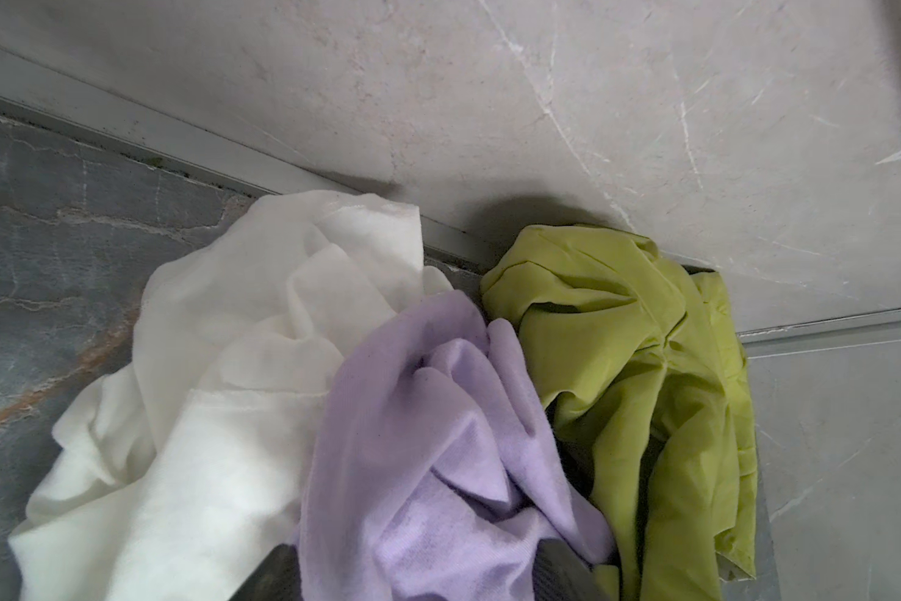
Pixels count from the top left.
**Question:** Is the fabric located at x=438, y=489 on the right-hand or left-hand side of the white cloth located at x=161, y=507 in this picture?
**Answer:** Right.

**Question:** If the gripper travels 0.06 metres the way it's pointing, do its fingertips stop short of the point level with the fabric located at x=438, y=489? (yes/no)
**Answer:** No.

